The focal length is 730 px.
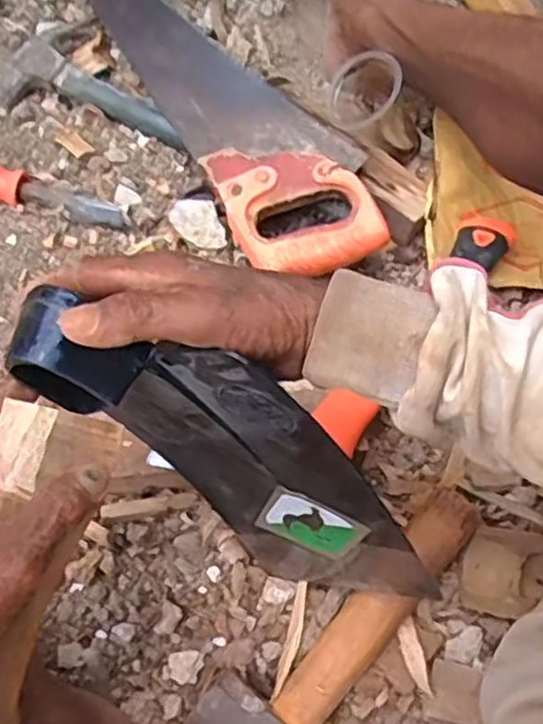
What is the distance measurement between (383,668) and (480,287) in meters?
0.302

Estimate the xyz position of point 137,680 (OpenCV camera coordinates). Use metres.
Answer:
(-0.093, 0.222, 0.499)

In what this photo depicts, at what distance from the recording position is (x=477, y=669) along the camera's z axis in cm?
51.8

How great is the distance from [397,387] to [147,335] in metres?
0.127

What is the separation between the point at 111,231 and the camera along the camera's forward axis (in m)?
0.642

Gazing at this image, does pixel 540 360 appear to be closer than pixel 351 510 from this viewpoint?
Yes

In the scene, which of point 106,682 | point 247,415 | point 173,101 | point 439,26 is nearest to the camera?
point 247,415

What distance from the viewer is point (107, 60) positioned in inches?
28.10

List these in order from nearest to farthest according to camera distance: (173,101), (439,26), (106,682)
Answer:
(106,682) < (439,26) < (173,101)

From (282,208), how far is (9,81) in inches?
11.62

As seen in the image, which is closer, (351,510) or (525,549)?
(351,510)

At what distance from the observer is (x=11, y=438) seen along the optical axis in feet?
1.121

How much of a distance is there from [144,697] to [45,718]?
10.3 cm

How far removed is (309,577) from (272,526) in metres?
0.064

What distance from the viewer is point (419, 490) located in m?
0.575

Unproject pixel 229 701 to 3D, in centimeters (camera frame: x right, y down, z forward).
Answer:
(-2.8, 22.4, 47.1)

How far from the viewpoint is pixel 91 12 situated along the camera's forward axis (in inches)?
28.78

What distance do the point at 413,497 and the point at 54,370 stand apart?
328 millimetres

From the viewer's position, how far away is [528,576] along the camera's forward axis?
0.545 meters

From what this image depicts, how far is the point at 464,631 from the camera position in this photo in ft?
1.715

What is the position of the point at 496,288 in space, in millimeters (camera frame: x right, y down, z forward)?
(206, -67, 660)

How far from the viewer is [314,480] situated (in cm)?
42.3
